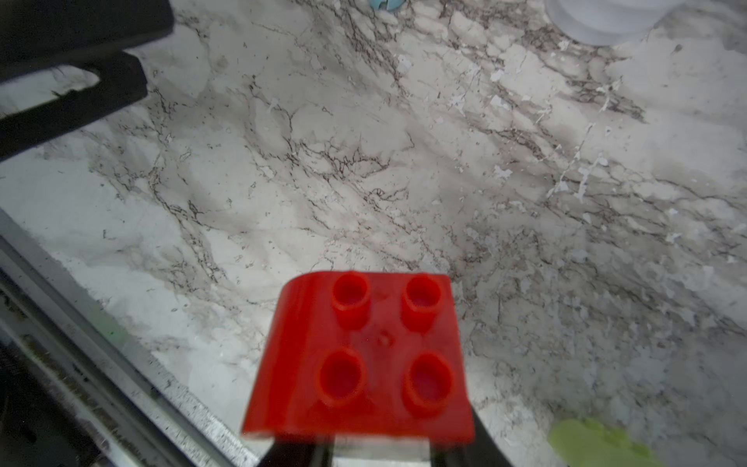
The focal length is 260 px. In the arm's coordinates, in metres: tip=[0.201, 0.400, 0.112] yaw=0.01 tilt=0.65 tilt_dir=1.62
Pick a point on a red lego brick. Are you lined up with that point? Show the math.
Red lego brick: pixel (360, 360)
Where the gripper would land if it went straight down: (377, 381)
Error right in the picture ≈ -0.002 m
Error up in the picture ≈ 0.017 m
Picture right, in the arm's axes = (cos(yaw), sin(yaw)) = (cos(0.01), sin(0.01)) = (1.000, 0.010)
Picture up, in the arm's axes = (-sin(yaw), cos(yaw)) = (-0.010, 1.000)
Move = error right × picture right + error up × picture up = -0.002 × (1.000, 0.010) + 0.017 × (-0.010, 1.000) = (-0.002, 0.017) m
New position = tip + move = (0.201, 0.400) + (-0.002, 0.017) = (0.199, 0.417) m
Length of the move = √((-0.002)² + 0.017²) = 0.017 m
Lined up (within 0.02 m)? 0.017 < 0.02, so yes
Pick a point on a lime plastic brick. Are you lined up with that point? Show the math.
Lime plastic brick: pixel (597, 443)
Where the gripper would land if it went straight down: (377, 381)
Error right in the picture ≈ 0.130 m
Error up in the picture ≈ -0.055 m
Picture right, in the arm's axes = (cos(yaw), sin(yaw)) = (cos(0.01), sin(0.01)) = (1.000, 0.010)
Picture up, in the arm's axes = (-sin(yaw), cos(yaw)) = (-0.010, 1.000)
Move = error right × picture right + error up × picture up = 0.130 × (1.000, 0.010) + (-0.055) × (-0.010, 1.000) = (0.131, -0.054) m
New position = tip + move = (0.201, 0.400) + (0.131, -0.054) = (0.332, 0.346) m
Length of the move = √(0.131² + (-0.054)²) = 0.142 m
Lined up (within 0.02 m)? 0.142 ≥ 0.02, so no
